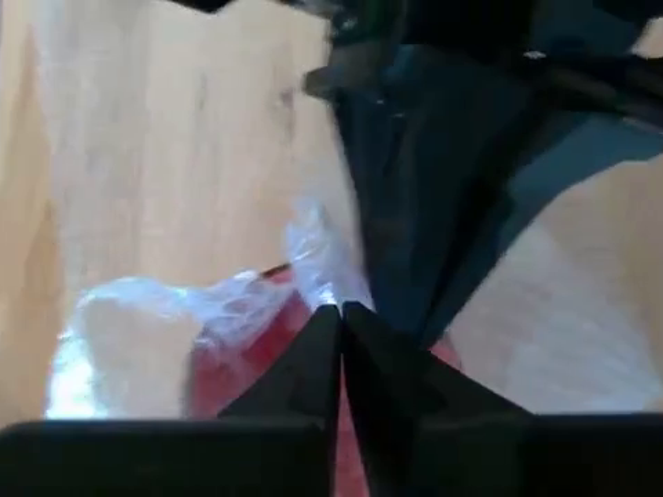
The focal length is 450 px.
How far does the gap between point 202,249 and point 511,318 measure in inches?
6.94

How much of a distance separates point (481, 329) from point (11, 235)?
274 mm

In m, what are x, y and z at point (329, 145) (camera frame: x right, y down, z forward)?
(-0.002, -0.060, 0.264)

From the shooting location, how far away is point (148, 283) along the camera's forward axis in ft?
0.813

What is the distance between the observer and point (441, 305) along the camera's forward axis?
0.122 meters

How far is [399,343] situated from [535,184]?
6.3 centimetres

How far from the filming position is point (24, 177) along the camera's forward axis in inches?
10.05

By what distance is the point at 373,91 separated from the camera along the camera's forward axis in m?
0.113

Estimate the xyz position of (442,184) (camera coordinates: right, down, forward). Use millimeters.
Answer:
(26, -15, 109)

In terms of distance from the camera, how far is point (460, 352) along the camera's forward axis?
0.247m

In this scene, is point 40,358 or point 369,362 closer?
point 369,362

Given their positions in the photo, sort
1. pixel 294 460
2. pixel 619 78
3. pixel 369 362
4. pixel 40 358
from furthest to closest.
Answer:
pixel 40 358
pixel 619 78
pixel 369 362
pixel 294 460

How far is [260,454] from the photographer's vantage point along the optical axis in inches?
1.32

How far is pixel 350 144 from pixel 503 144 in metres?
0.040

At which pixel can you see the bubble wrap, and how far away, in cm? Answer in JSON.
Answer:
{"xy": [312, 269], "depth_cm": 25.3}

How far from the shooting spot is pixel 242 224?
0.255 meters

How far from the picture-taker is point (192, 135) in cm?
26.2
